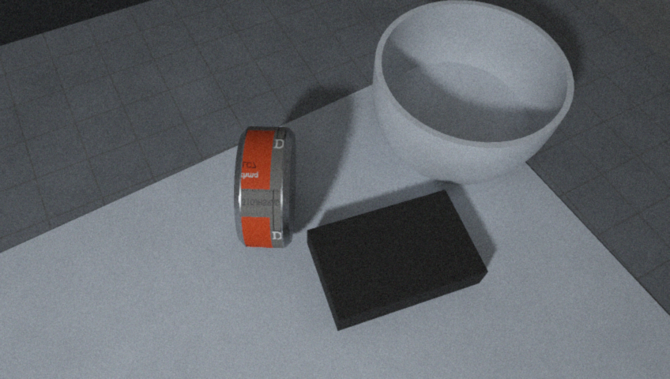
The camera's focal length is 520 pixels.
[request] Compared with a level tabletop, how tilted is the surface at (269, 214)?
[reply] 56 deg
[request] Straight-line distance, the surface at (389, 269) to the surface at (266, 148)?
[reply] 118 millimeters
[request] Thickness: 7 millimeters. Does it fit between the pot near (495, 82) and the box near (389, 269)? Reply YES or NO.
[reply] YES
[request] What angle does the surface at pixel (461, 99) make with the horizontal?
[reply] 0 deg
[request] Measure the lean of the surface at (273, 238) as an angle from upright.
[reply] 6 deg
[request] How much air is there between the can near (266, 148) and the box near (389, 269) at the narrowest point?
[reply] 11 millimeters
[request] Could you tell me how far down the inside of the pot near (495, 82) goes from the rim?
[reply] 60 millimeters
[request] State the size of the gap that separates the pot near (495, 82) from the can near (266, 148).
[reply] 71 millimeters
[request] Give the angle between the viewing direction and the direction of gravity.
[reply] 31 deg
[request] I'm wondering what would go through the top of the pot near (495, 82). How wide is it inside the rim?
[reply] 142 millimeters
